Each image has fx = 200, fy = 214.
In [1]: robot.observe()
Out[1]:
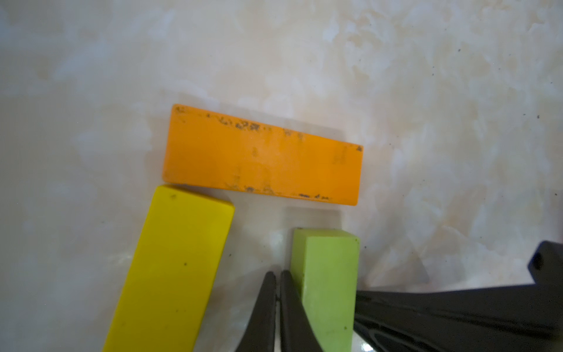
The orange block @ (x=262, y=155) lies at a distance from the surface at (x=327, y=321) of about 7.2 cm.
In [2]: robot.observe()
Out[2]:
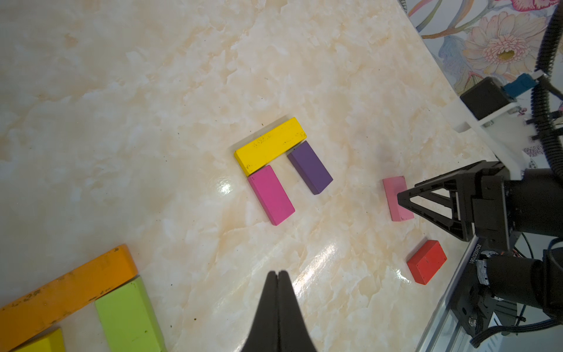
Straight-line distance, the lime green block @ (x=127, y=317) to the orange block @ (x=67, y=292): 4.7 cm.
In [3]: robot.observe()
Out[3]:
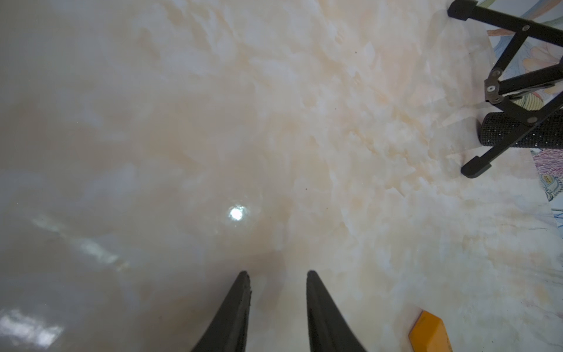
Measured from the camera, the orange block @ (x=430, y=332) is 15.5 cm away.
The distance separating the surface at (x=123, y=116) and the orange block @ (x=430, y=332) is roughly 24.1 cm.
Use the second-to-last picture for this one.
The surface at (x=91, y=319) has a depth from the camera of 16.3 cm.
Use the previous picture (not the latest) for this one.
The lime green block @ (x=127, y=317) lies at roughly 15.9 cm from the camera.
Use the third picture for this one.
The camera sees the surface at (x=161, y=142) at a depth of 8.3 cm.
